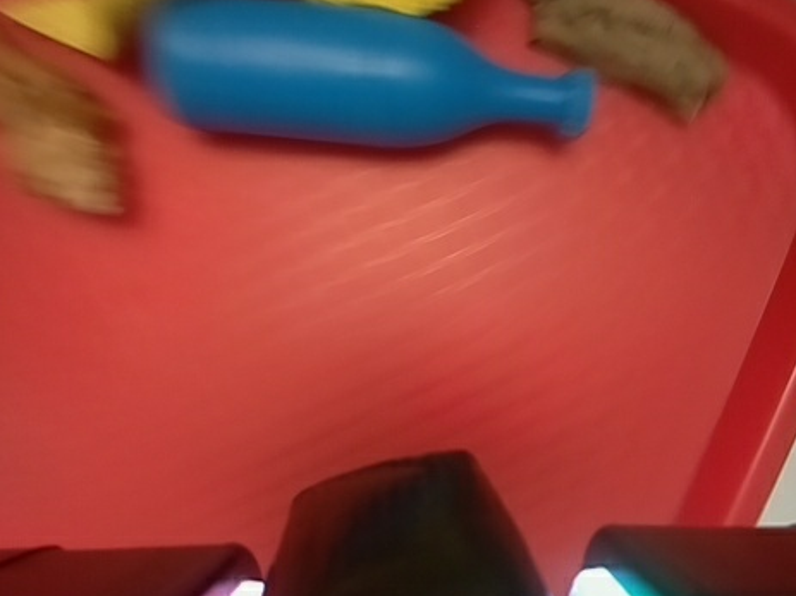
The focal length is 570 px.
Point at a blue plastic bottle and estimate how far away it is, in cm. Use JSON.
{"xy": [267, 66], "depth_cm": 13.9}
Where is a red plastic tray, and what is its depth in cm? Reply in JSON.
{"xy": [607, 311], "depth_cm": 17.8}
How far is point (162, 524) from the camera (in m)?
0.182
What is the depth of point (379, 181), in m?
0.170
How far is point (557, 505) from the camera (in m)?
0.187
